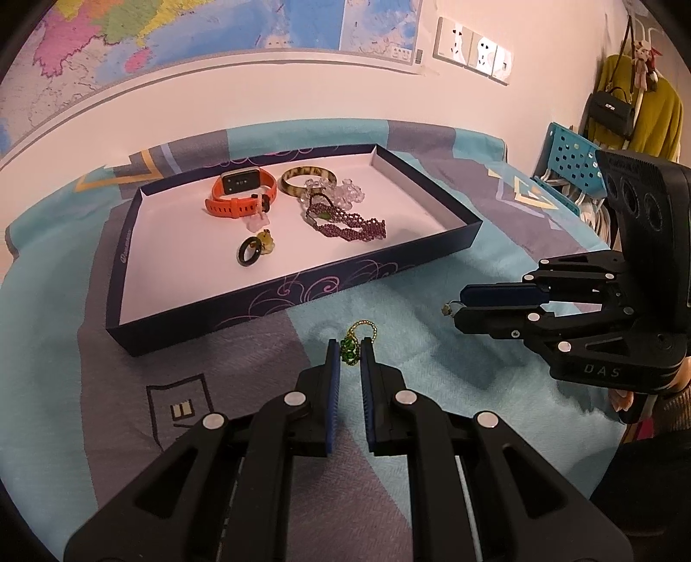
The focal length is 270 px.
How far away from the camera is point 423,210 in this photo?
0.27 metres

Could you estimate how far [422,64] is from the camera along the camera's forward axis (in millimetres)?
330

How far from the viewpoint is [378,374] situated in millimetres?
93

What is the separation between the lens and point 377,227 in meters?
0.23

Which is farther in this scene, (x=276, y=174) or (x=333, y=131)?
(x=333, y=131)

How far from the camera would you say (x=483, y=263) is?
0.23m

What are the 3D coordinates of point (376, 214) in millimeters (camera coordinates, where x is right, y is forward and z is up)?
(28, 252, 63)

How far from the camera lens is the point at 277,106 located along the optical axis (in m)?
0.30

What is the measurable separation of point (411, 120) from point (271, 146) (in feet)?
0.85

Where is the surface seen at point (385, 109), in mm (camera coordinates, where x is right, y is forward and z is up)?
(64, 375, 283)

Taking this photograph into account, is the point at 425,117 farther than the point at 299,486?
Yes

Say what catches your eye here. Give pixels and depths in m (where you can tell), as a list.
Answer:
- gold chain [352, 346]
- yellow-green charm [264, 241]: 0.193 m

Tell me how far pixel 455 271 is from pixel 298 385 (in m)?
0.17

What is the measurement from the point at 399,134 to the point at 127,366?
1.548ft

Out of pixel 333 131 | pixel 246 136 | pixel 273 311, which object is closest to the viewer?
pixel 273 311

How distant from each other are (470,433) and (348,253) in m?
0.16

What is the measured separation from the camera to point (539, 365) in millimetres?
154

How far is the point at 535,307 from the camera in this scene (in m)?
0.12
